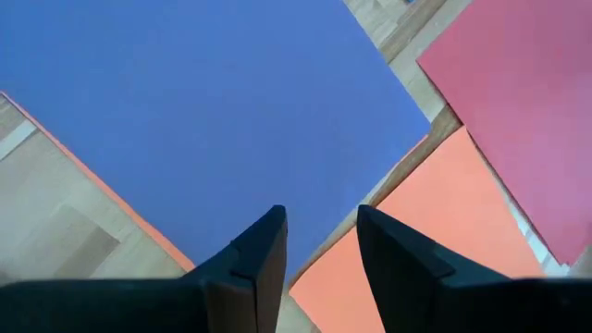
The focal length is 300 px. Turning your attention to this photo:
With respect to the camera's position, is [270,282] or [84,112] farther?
[84,112]

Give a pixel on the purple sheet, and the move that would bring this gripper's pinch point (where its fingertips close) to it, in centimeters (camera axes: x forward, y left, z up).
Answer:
(204, 110), offset (11.6, 8.1, 6.4)

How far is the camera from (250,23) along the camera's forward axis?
0.233 m

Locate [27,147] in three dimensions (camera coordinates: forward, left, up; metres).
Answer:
(0.193, 0.176, 0.015)

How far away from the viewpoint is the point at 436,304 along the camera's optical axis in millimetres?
59

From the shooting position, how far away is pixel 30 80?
192 millimetres

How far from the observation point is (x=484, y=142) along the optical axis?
12.19 inches

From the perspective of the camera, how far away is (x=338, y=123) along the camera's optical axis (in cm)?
25.9

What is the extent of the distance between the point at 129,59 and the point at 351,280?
9.90 inches

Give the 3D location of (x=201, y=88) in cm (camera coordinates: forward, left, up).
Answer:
(22.4, 7.3, 6.1)

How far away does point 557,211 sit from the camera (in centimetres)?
34.8

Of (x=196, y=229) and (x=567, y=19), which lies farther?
(x=567, y=19)

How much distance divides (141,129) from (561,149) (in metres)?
0.442

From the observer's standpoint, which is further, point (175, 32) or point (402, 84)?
point (402, 84)

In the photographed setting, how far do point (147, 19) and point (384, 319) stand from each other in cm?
23.6

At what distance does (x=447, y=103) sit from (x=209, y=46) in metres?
0.227

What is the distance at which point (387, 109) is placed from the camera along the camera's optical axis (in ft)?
0.898

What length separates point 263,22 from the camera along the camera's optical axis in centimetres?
23.7
